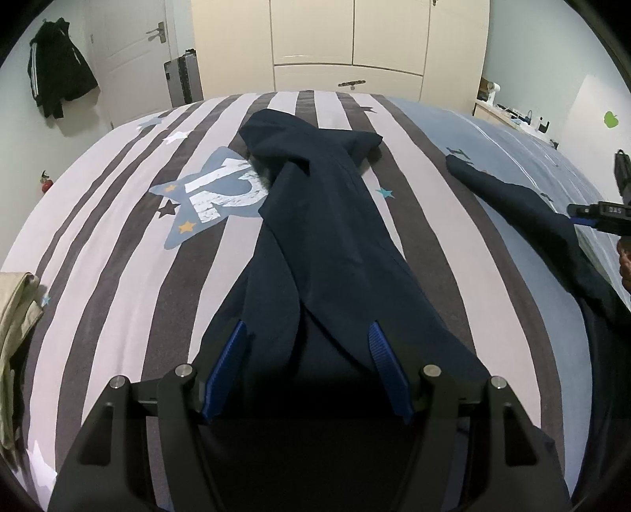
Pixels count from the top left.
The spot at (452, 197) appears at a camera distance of 248 mm.
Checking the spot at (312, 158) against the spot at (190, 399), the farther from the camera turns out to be the spot at (312, 158).
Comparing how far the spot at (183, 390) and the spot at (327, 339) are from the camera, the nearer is the spot at (183, 390).
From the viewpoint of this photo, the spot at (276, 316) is 134 mm away.
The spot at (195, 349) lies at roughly 142 mm from the camera.
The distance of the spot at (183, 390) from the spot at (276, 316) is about 76 mm.
